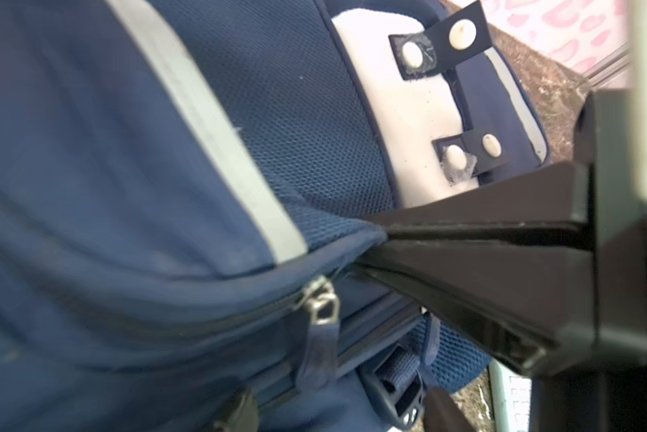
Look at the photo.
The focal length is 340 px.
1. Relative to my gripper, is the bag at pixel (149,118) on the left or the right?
left
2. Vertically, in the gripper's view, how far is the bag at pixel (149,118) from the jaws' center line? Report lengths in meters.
0.071 up
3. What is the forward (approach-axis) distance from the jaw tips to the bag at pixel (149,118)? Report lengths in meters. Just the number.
0.014
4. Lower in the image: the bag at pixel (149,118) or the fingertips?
the fingertips
